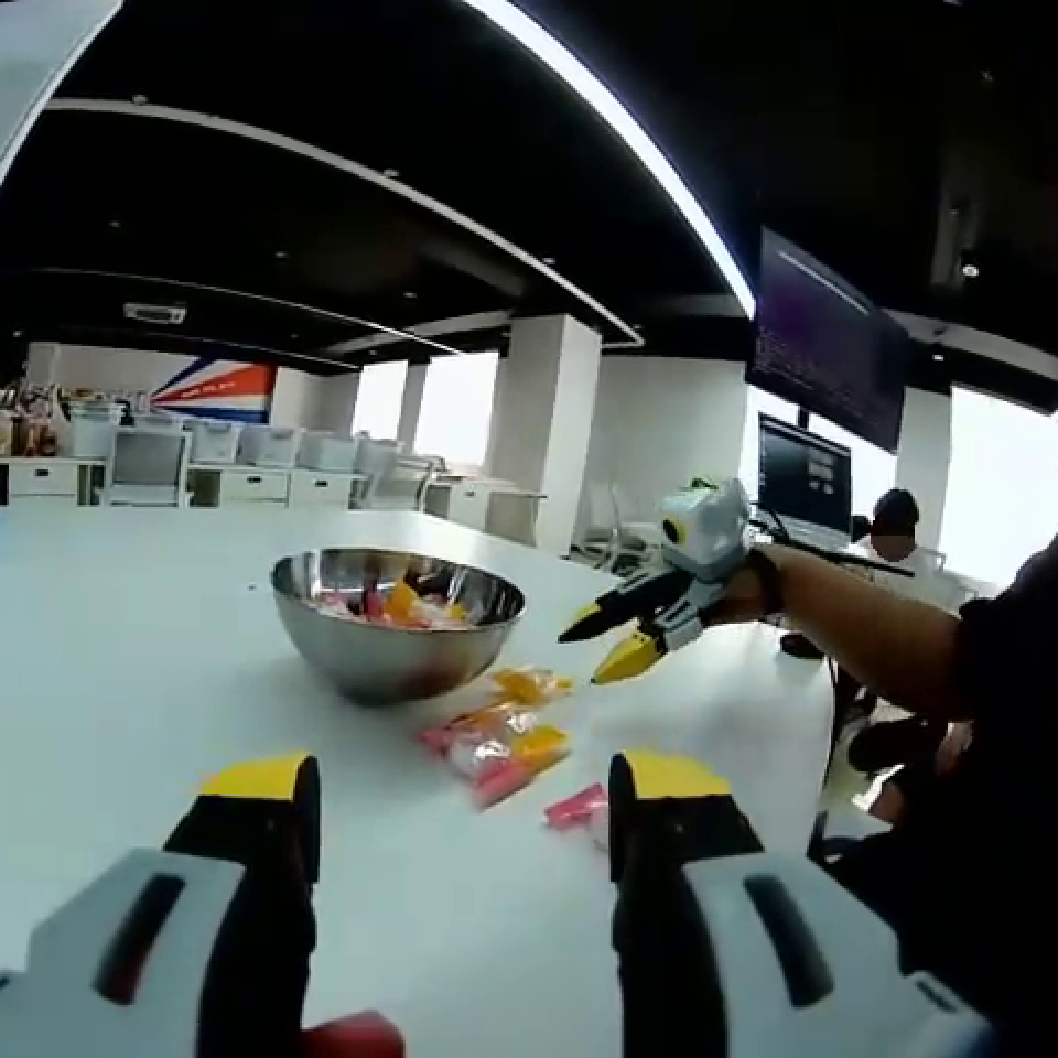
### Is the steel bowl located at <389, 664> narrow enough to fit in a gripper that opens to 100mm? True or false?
False

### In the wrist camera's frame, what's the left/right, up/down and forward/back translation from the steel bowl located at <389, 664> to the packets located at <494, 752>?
Right: 66mm, down: 55mm, back: 11mm

